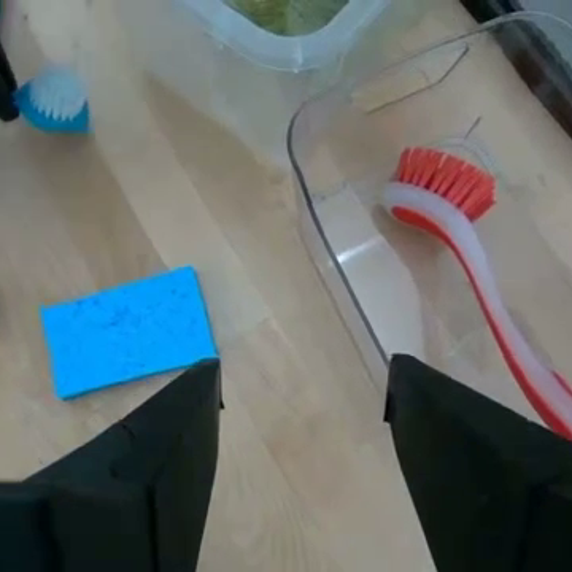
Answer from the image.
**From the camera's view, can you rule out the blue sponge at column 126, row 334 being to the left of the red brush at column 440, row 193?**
no

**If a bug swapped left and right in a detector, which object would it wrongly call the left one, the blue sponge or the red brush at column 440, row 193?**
the red brush

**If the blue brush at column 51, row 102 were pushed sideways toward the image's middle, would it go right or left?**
right

